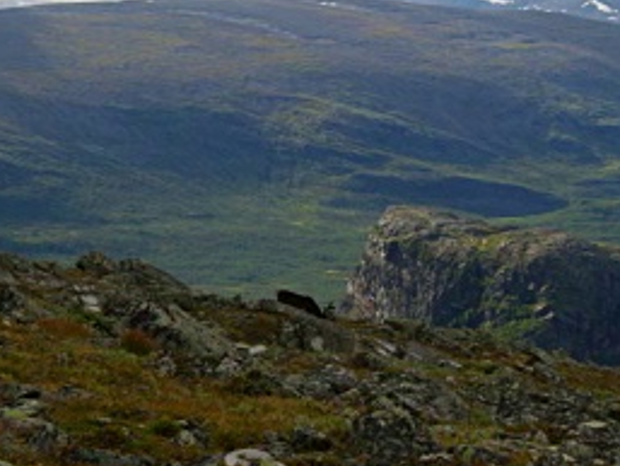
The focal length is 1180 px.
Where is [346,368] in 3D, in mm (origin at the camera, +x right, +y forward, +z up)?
(1476, 47613, -5440)

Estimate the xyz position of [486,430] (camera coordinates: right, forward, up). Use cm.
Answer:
(528, 3521, -592)

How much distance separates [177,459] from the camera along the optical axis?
24.7m

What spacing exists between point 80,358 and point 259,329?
19.3m

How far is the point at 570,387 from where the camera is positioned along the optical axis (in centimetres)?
6148

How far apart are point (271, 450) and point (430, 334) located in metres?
47.1

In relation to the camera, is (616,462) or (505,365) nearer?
(616,462)

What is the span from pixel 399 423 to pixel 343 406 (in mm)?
6605

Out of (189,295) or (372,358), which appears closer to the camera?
(372,358)

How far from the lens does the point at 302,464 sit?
83.6 ft

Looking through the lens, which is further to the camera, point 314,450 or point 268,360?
point 268,360

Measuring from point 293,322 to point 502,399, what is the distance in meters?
14.1

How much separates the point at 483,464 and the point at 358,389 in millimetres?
11486

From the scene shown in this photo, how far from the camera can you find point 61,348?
38.3m

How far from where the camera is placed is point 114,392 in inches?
1245

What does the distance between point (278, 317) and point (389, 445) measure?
31.0 meters

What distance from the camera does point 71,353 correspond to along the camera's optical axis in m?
37.3

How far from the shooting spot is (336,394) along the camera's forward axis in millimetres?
39032

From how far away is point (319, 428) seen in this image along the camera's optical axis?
29.2 meters

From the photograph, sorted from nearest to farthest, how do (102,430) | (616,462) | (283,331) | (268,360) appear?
(102,430), (616,462), (268,360), (283,331)

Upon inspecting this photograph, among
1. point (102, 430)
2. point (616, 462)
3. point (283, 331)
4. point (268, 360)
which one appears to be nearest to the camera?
point (102, 430)

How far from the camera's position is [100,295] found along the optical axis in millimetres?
56149

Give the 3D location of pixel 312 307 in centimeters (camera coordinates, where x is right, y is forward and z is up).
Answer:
(16, 6672, -422)
